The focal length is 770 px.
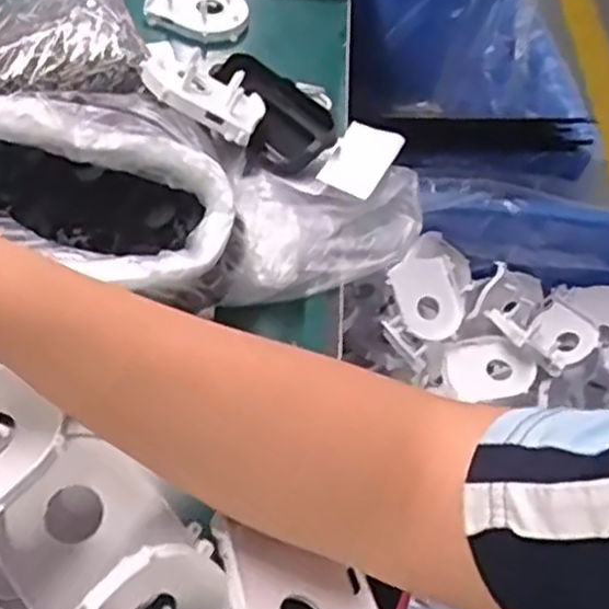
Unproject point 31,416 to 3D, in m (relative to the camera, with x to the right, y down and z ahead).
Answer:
(-0.111, 0.046, 0.311)

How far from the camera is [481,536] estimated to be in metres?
0.285

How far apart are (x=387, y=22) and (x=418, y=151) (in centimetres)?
32.2

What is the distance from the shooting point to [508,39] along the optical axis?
91.7cm

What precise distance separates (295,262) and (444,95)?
0.778 metres

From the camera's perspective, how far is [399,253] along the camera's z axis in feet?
1.554

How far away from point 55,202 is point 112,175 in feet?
0.122

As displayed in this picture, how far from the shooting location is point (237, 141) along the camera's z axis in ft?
1.584

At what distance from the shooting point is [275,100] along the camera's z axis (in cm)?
52.4

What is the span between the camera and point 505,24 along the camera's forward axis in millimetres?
953

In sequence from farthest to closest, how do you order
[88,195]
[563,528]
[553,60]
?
[553,60], [88,195], [563,528]

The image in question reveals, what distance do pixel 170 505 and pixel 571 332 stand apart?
0.551m

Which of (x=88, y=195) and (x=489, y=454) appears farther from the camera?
(x=88, y=195)

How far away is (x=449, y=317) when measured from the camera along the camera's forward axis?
753 millimetres

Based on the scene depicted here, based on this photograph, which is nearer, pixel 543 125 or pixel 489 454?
pixel 489 454

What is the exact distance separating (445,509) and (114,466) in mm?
134

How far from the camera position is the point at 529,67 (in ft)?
2.901

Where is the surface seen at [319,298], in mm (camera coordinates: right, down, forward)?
(8, -4, 459)

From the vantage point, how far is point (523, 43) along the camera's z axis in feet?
3.019

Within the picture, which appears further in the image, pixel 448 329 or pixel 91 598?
pixel 448 329

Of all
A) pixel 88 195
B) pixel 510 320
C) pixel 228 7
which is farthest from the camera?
pixel 510 320

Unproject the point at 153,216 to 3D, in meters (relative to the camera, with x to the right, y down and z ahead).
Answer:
(-0.088, -0.051, 0.442)

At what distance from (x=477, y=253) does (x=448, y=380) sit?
0.431ft
